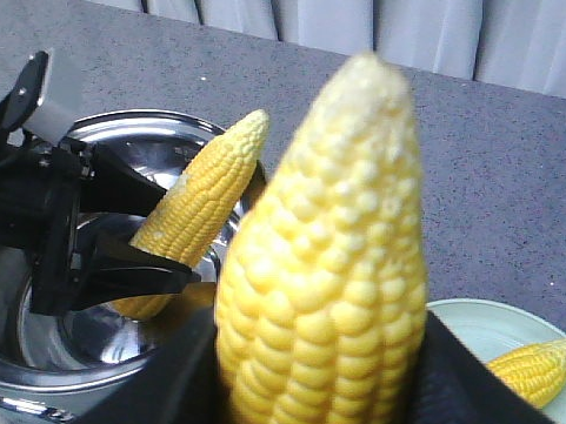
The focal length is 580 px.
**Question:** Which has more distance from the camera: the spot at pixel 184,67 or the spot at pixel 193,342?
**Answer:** The spot at pixel 184,67.

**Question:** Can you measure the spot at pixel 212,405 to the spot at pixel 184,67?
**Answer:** 68.2 cm.

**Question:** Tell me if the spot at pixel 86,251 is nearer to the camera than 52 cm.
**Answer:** Yep.

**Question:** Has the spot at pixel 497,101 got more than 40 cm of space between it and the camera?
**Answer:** Yep.

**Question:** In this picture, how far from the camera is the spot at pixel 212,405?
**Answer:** 10.4 cm.

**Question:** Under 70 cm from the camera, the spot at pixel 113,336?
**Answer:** Yep.

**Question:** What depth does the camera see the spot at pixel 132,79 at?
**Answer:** 73.3 cm.

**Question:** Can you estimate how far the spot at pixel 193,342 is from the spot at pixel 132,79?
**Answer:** 68.2 cm.

